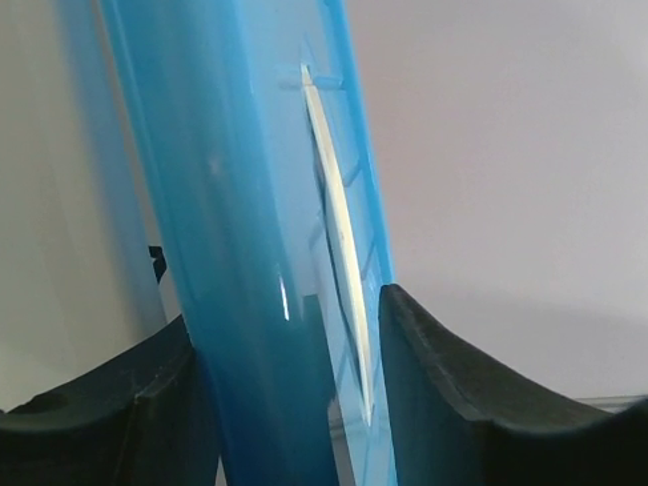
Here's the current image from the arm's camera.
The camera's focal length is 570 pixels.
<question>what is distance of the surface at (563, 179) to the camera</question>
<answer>674 millimetres</answer>
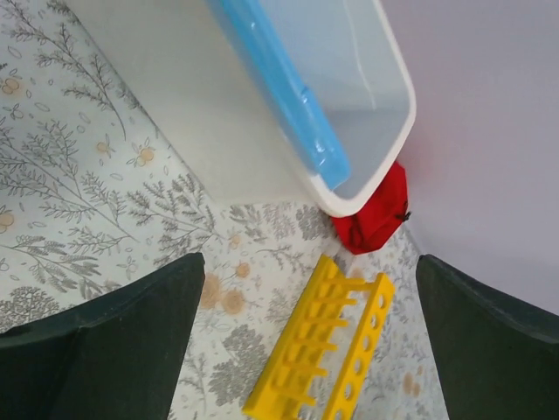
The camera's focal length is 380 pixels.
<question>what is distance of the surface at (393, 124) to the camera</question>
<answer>422 millimetres</answer>
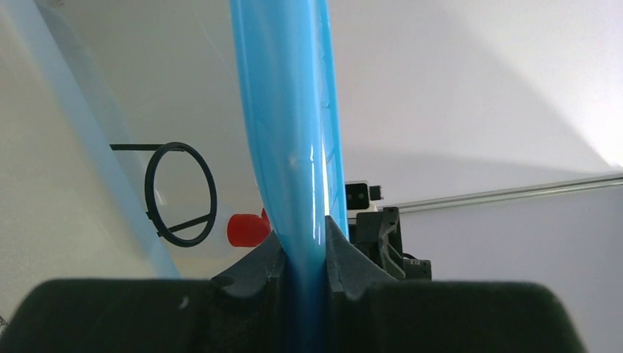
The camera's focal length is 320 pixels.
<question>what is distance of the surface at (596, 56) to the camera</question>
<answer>618 millimetres</answer>
